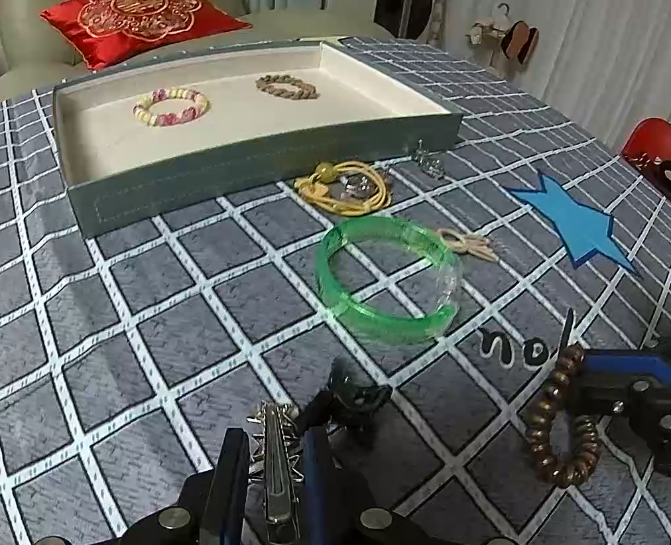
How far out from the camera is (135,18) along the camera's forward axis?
0.74 m

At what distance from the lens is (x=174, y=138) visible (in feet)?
0.89

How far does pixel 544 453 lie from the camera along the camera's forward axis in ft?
0.44

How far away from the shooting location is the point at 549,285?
0.23 meters

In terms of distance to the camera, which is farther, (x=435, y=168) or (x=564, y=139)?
(x=564, y=139)

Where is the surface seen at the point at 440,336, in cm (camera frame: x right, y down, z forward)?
(4.9, 2.8, 18.5)

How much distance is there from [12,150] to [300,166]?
0.25m

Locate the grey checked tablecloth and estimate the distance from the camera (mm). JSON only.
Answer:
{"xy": [115, 306], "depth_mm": 167}

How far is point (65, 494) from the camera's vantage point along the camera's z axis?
107 millimetres

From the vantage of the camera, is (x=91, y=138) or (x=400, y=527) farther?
(x=91, y=138)

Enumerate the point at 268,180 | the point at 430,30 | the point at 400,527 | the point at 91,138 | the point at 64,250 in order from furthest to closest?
the point at 430,30, the point at 91,138, the point at 268,180, the point at 64,250, the point at 400,527

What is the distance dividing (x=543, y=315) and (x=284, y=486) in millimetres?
173

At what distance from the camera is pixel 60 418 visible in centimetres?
12.6

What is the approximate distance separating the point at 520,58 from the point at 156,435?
246.3cm

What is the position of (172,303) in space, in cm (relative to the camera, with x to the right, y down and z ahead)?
(-7.3, 1.3, 17.3)

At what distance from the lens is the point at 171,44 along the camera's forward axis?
2.554 feet

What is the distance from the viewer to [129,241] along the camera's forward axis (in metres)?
0.20

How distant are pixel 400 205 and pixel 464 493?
0.17 meters
